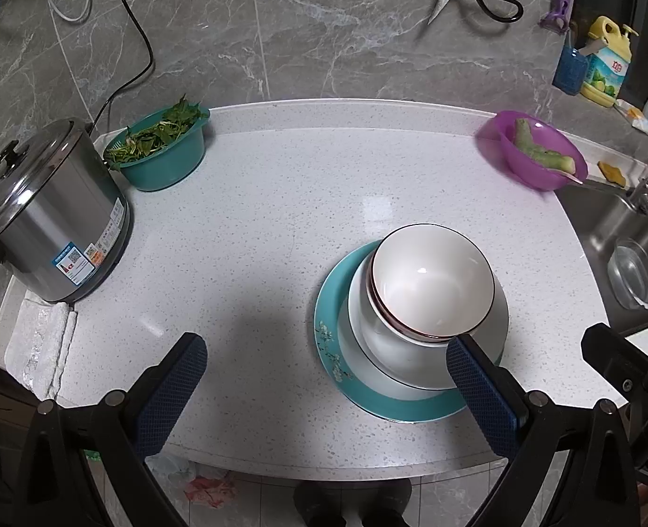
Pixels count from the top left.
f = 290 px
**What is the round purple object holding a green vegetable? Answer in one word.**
Bowl

**What distance separates the white table @ (265, 234) from point (544, 121)?**
Somewhere around 56.6 cm.

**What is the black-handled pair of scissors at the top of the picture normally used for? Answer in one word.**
Cutting

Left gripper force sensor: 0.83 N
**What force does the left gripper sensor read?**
The left gripper force sensor reads 0.83 N.

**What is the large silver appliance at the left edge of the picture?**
An electric cooker

